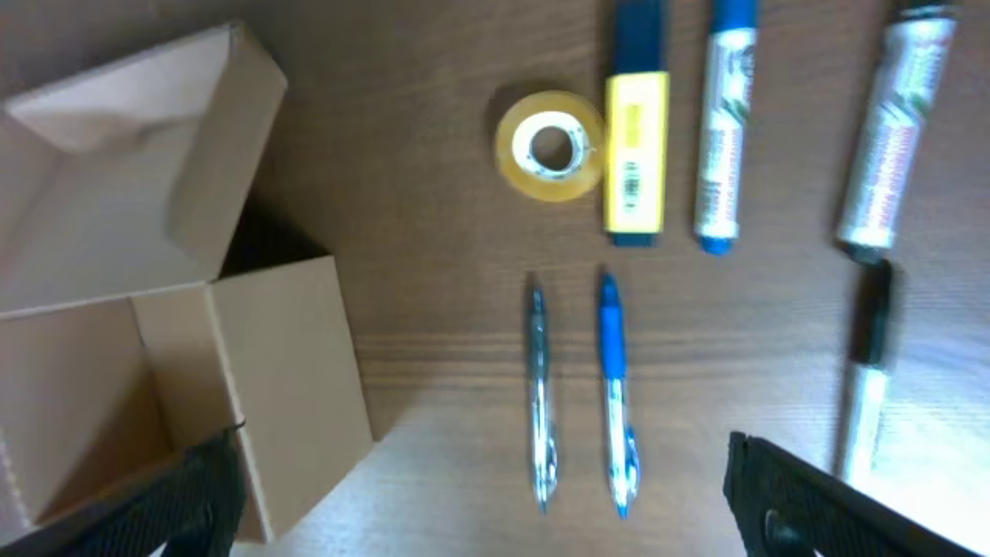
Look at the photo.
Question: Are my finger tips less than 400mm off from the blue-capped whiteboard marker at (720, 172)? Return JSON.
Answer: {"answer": true}

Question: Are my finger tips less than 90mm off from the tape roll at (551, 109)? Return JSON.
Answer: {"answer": false}

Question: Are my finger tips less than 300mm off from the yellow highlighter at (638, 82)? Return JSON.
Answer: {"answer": true}

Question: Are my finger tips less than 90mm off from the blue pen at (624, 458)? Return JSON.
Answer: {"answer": false}

